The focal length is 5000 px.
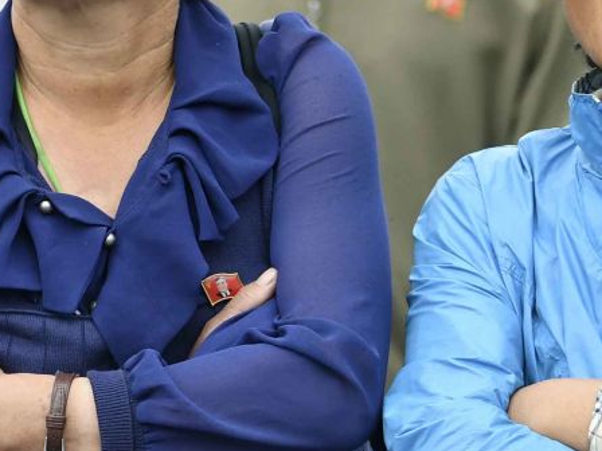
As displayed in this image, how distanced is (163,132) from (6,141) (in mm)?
223

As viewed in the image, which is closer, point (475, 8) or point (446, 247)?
point (446, 247)

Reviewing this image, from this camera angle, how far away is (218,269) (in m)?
6.56

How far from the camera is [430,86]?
8830 mm

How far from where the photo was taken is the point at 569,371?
6.47 metres

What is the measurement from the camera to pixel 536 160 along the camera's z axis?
6.84 meters

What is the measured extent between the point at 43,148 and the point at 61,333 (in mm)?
344

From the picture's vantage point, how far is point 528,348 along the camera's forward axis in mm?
6585

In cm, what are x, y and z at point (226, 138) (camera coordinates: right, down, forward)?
(-10, -11, 661)

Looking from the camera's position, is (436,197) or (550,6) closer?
(436,197)

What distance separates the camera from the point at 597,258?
21.4 feet

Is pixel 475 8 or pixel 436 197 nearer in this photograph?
pixel 436 197

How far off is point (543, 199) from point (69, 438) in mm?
859

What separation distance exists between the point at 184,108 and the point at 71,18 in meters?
0.20

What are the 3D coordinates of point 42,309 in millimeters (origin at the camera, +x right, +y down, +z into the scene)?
(-330, 107, 6384)

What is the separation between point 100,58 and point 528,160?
2.03ft

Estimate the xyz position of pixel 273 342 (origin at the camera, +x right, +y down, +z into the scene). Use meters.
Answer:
(-0.03, 0.15, 6.35)

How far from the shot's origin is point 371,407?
6464 millimetres

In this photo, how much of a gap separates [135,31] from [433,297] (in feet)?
1.77

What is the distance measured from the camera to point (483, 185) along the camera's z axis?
6.80 meters

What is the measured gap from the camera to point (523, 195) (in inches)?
265
